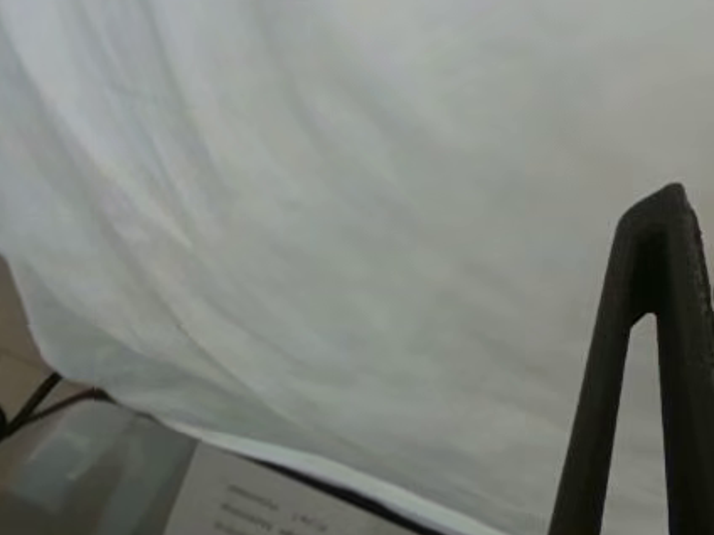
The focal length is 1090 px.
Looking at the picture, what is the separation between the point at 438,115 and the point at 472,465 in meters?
0.086

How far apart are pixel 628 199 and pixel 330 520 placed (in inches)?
17.24

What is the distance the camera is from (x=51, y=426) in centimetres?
64.4

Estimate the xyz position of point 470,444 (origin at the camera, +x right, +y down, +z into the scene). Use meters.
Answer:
(0.023, 0.036, 0.221)

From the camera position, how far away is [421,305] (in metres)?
0.197

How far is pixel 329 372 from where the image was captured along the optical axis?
9.11 inches

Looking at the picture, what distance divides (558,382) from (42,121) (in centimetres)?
13.2

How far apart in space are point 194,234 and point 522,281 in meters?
0.081

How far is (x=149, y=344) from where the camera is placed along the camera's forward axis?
0.910ft

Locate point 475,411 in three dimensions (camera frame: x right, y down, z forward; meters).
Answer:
(0.023, 0.028, 0.210)

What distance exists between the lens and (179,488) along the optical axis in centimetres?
60.3

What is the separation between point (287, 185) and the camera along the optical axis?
204 mm

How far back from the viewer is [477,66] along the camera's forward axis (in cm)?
16.3

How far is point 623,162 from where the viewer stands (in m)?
0.154

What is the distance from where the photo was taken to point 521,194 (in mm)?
167

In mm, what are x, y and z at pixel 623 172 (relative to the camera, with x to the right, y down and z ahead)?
(38, -14, 154)
